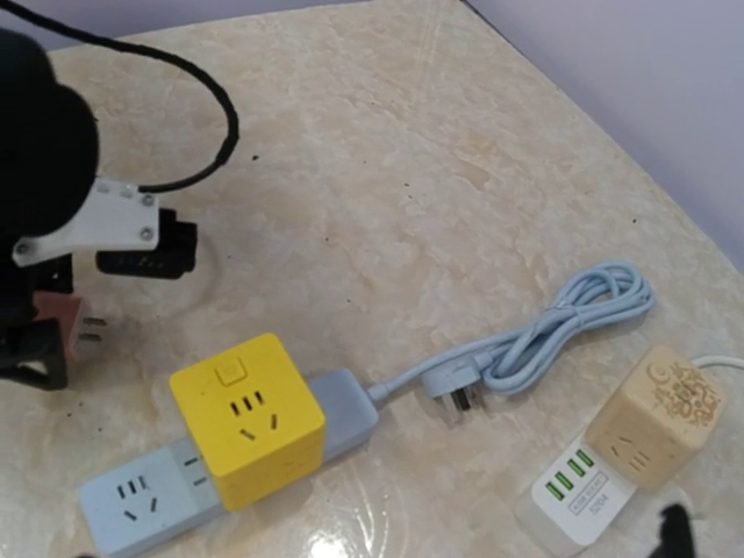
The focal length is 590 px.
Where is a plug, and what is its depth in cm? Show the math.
Location: (254, 417)
Endpoints: (198, 445), (310, 393)
Size in pixels = sqrt((310 - 198)^2 + (445 - 393)^2) = 123 px
True size ≈ 5.8 cm
Depth = focal length * true size / size in pixels = 590 * 5.8 / 123 = 27.8 cm
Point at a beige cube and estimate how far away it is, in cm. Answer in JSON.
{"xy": [659, 417], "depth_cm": 29.2}
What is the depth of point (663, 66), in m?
0.541
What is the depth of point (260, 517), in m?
0.324
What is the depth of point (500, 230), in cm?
49.3
